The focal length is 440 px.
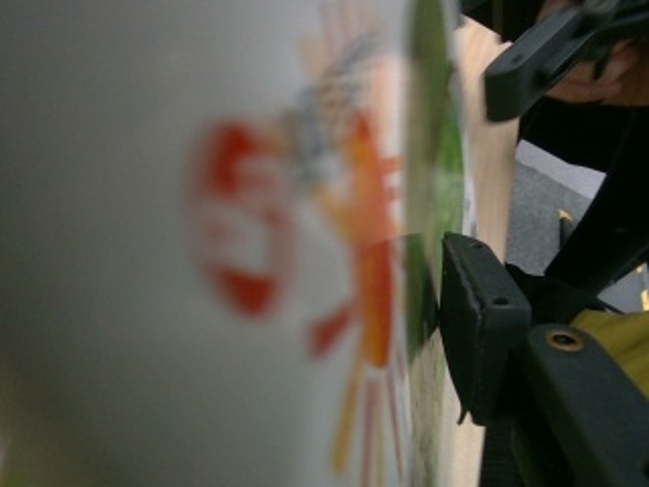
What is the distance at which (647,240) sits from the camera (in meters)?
0.414

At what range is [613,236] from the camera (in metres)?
0.433

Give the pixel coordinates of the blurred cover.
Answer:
(191,254)

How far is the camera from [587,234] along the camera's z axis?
454 mm

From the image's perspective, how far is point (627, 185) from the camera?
1.322 feet

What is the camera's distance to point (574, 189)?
1731mm
